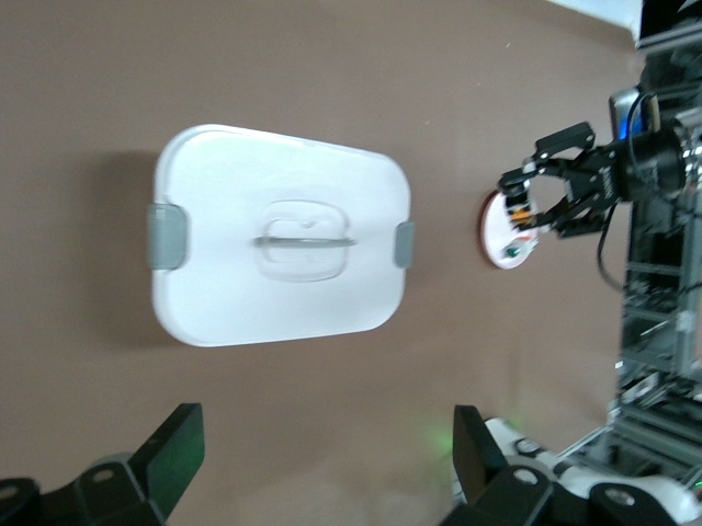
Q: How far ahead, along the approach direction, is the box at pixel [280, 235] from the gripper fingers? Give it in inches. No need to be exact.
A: approx. 13 inches
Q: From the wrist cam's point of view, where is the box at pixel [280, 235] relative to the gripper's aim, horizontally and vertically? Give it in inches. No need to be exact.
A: 3 inches to the left / 3 inches up
